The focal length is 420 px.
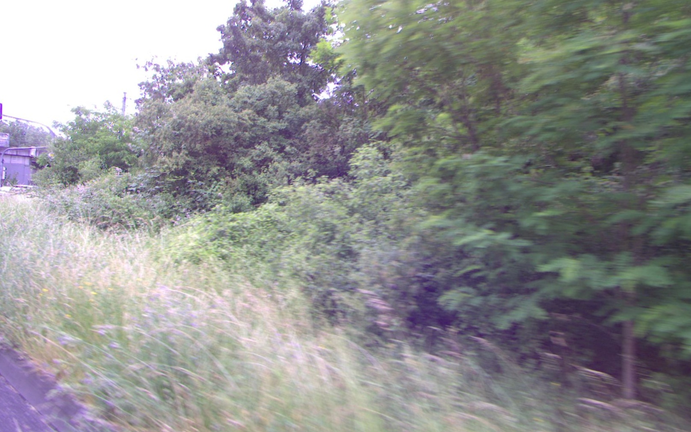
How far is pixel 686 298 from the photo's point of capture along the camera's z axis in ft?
8.95

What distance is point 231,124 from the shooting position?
12.2 metres

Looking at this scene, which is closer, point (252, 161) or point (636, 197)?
point (636, 197)

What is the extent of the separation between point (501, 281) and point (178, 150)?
37.9 feet

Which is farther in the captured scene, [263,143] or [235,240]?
[263,143]

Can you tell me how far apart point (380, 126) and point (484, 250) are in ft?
7.84

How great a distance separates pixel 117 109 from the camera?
89.6 ft

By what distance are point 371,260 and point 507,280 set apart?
1.41m

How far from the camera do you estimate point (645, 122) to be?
2.59m

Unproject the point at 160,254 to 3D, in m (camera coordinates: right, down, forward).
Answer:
(-3.04, 0.60, 6.86)

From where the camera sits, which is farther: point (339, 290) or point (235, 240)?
point (235, 240)

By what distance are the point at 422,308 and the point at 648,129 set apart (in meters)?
3.15

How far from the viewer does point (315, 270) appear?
5.05 meters

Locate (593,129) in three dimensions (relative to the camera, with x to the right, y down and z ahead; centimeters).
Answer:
(153, -51, 263)

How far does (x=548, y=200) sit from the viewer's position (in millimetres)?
2884

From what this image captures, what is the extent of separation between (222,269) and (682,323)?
491cm

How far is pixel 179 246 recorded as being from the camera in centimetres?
672

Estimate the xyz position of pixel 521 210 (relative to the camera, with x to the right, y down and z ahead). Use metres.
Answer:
(1.51, -0.04, 3.63)

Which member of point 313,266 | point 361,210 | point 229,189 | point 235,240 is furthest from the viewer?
point 229,189

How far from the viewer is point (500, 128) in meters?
3.38

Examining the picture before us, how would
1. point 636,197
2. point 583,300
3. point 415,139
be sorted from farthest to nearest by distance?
point 415,139 > point 636,197 > point 583,300

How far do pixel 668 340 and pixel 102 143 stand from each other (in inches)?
1146

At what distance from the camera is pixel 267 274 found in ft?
17.2
